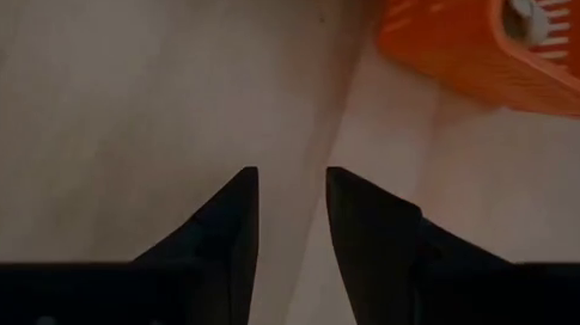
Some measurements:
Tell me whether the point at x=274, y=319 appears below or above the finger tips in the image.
Below.
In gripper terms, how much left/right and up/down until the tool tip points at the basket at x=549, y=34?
Right by 4.9 in and up by 1.3 in.
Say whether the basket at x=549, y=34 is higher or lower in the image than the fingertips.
Higher.
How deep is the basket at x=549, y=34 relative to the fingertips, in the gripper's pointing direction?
Approximately 3.4 in.
